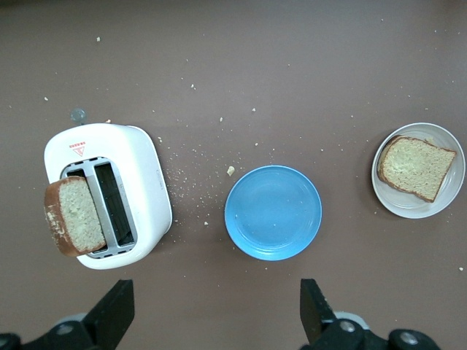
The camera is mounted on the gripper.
**The toaster would linger in the frame longest under a pan in which direction, left or right?**
Left

**Panning which way, left or right, would bring the toaster through the centre of the view before it exits?**
Left

